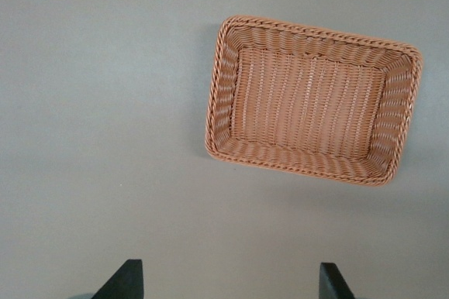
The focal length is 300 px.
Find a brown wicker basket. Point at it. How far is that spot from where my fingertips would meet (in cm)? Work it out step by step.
Where the fingertips would meet: at (231, 278), depth ≈ 16.4 cm
Brown wicker basket: at (309, 100), depth ≈ 56.5 cm
Ahead = object depth - fingertip depth = 56.5 - 16.4 = 40.1 cm
Right of the fingertips ≈ 12.0 cm
Down from the fingertips ≈ -18.5 cm
Distance = √(ahead² + right² + down²) = √(40.1² + 12.0² + (-18.5)²) = 45.8 cm
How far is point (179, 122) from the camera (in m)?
0.58
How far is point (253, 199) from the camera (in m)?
0.61
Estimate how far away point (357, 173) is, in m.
0.55
